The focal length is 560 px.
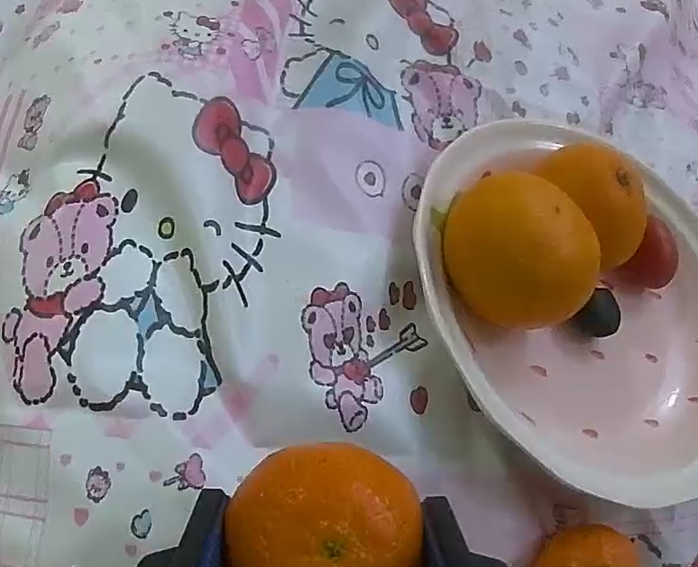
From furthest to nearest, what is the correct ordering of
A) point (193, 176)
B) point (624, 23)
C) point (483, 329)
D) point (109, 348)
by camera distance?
1. point (624, 23)
2. point (483, 329)
3. point (193, 176)
4. point (109, 348)

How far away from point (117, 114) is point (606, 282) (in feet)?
0.789

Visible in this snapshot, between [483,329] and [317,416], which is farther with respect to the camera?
[483,329]

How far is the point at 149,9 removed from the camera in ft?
0.758

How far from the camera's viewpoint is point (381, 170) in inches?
9.41

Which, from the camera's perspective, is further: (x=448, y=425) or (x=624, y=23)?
(x=624, y=23)

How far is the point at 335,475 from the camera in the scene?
100 millimetres

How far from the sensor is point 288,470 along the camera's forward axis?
0.102 metres

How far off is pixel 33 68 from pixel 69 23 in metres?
0.030

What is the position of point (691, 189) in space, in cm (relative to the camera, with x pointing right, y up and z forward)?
(21.6, 6.7, 30.3)

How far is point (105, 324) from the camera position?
173 mm

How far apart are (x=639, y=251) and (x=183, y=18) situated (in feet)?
0.812

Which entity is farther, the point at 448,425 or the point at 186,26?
the point at 186,26

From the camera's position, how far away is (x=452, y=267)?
0.214 m

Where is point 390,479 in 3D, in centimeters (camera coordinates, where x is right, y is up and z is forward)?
(0.8, -3.8, 10.3)

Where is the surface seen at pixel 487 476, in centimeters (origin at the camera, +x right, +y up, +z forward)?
(5.4, -7.3, 20.0)

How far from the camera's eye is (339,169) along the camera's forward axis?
0.231 metres

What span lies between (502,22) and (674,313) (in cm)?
19.7

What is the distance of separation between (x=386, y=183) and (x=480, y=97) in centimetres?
8.9

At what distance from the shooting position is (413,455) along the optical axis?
0.633ft

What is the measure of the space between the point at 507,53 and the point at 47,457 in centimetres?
30.3

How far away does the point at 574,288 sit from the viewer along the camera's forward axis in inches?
8.05

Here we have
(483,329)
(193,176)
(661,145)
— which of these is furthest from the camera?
(661,145)
